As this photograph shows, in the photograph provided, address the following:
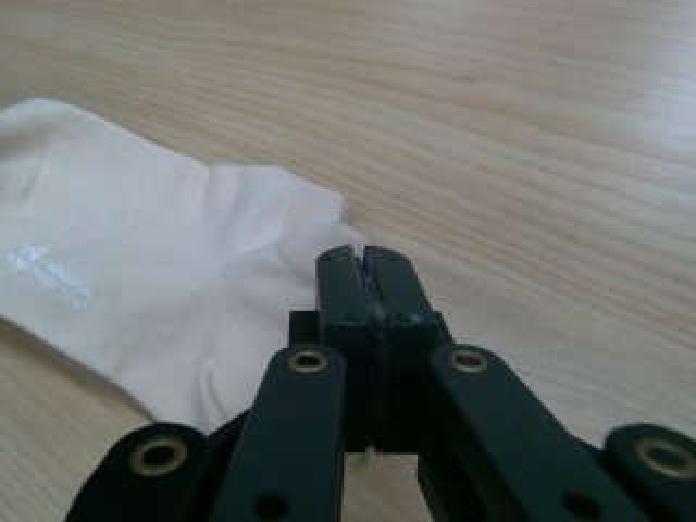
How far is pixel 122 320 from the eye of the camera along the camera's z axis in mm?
142

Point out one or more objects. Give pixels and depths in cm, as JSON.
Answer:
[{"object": "sock", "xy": [112, 238], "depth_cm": 16.8}]

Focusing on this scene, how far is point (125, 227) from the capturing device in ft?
0.562

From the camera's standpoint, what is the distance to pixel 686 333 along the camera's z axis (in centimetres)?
13.2

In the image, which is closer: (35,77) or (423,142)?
(423,142)

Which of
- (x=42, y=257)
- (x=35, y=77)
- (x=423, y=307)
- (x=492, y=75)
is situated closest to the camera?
(x=423, y=307)

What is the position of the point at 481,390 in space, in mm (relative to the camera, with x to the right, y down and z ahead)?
(19, 18, 67)

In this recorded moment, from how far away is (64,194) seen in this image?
0.584 feet

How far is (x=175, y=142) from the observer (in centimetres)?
20.4

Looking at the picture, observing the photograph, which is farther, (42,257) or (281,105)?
(281,105)

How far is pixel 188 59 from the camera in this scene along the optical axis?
23.8 cm

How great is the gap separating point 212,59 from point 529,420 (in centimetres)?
23.2

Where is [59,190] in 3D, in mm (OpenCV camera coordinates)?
(-113, -28, 179)

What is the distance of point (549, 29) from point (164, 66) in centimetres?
18.5

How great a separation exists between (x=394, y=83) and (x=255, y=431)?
0.180 metres

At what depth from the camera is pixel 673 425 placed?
4.74 inches

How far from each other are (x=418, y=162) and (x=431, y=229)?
0.104 ft

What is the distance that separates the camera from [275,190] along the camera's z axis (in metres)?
0.164
